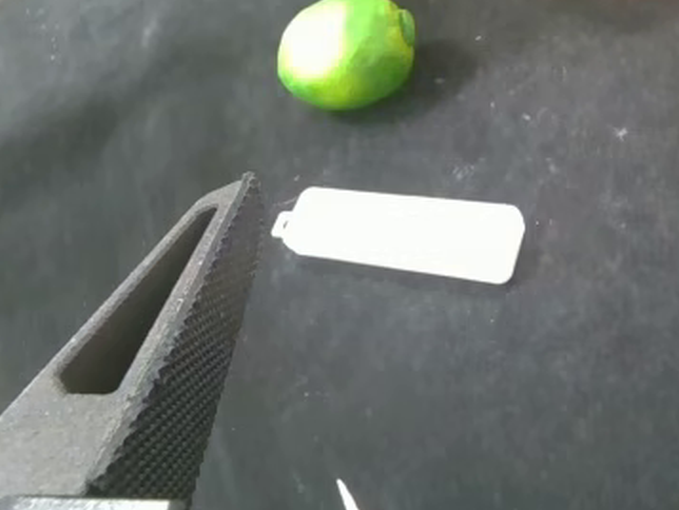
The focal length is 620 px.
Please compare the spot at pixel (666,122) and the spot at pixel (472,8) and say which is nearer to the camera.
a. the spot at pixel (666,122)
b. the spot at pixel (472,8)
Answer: a.
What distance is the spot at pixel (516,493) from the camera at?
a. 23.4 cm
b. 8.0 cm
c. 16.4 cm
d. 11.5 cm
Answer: a.
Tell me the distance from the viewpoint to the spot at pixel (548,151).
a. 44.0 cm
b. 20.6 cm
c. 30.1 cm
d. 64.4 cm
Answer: c.
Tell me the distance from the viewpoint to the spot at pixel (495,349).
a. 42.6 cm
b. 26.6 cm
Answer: b.
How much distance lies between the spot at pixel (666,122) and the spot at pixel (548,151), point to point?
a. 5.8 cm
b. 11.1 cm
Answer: a.
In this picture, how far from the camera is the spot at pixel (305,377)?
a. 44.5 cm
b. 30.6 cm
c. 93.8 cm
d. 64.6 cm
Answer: b.
